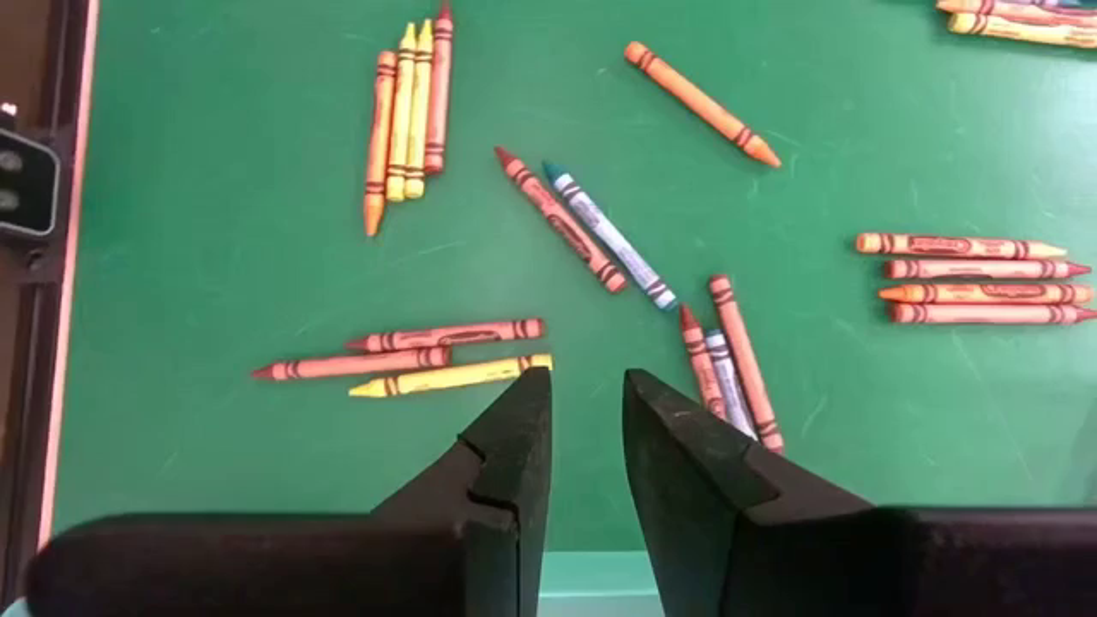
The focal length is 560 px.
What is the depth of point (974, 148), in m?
0.266
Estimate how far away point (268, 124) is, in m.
0.278
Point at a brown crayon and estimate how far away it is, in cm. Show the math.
Position in the image: (527, 328)
Opposite edges: (346, 344), (543, 327)
Apparent size = sqrt((543 - 346)^2 + (344 - 327)^2) = 198 px
True size ≈ 9.1 cm
Distance = focal length * true size / apparent size = 560 * 9.1 / 198 = 25.7 cm
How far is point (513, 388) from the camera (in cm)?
9.5
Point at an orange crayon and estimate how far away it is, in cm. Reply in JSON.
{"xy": [722, 292], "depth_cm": 25.3}
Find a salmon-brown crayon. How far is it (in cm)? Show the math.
Position in the image: (557, 216)
Opposite edges: (496, 147), (621, 289)
Apparent size = sqrt((621 - 496)^2 + (289 - 147)^2) = 189 px
True size ≈ 9.1 cm
Distance = focal length * true size / apparent size = 560 * 9.1 / 189 = 27.0 cm
